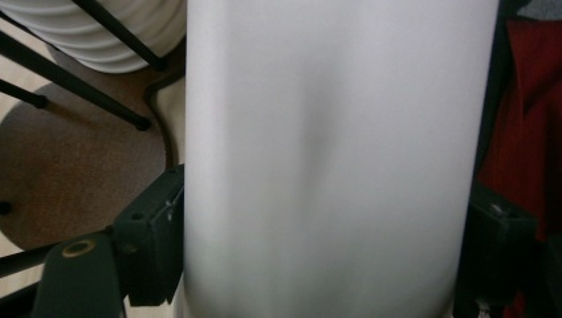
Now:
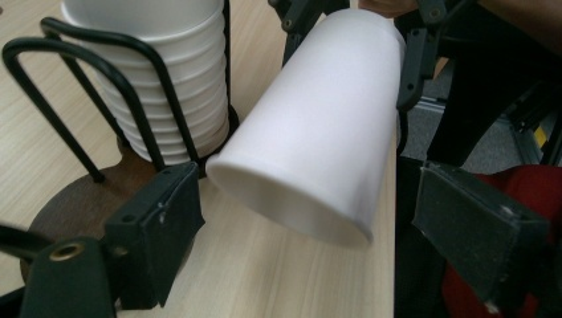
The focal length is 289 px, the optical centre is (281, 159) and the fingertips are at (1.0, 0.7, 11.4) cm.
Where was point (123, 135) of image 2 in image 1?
[47, 41]
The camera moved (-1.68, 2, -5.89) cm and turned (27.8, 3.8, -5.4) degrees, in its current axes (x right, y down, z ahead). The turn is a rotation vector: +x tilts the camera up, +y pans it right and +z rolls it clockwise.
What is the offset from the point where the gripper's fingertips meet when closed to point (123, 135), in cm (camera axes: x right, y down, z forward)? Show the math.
In image 1: (47, 41)
Lens distortion: small
Corrected for the turn = (47, 41) rotated by (-27.8, -3.8, 5.4) degrees = (42, 164)
Shift in x = 42 - 123 = -81 px
Pixels from centre = 42 - 281 = -239 px
Depth = (focal length * move right - pixels from centre * move ahead) / shift = (289 * (-1.68) - (-239) * (-5.89)) / (-81) = (-485.52 - 1407.71) / (-81) = -1893.23 / (-81) = 23.4 cm
Right of the camera = (x - centre x) * depth / focal length = (123 - 281) * 23.4 / 289 = -12.8 cm
Down from the camera = (y - centre y) * depth / focal length = (135 - 159) * 23.4 / 289 = -1.9 cm
From the fingertips = (right, down, depth) - fingertips = (-12.8, -1.9, 23.4) - (1.0, 0.7, 11.4) = (-13.8, -2.6, 12.0) cm
If I closed now, would that point be between the fingertips? no
